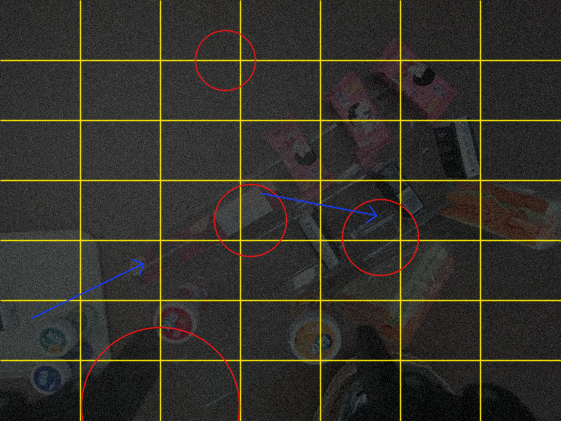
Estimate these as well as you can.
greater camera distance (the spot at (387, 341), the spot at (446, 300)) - the spot at (446, 300)
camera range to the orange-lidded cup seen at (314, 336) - 0.36m
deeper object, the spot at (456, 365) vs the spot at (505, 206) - the spot at (456, 365)
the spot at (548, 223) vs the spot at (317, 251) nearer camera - the spot at (548, 223)
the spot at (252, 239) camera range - 0.57m
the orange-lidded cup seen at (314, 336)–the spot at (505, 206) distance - 0.24m
